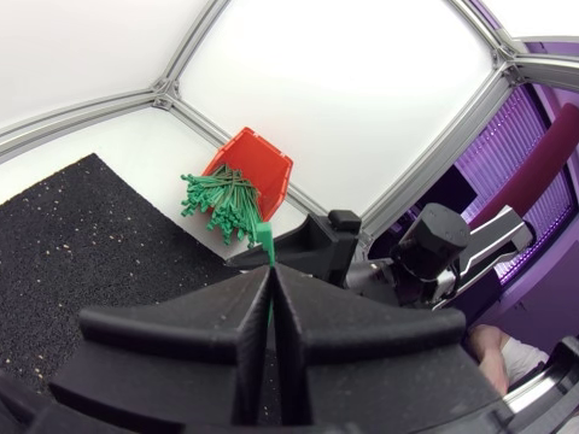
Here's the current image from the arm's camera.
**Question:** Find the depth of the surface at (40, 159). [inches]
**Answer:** The surface at (40, 159) sits about 11.7 inches away.

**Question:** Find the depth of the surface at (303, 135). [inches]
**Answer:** The surface at (303, 135) sits about 28.4 inches away.

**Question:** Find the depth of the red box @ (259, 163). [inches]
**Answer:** The red box @ (259, 163) sits about 25.1 inches away.

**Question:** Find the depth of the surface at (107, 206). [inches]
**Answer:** The surface at (107, 206) sits about 13.6 inches away.

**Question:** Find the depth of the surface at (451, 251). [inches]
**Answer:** The surface at (451, 251) sits about 8.5 inches away.

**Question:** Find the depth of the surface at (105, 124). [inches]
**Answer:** The surface at (105, 124) sits about 18.4 inches away.

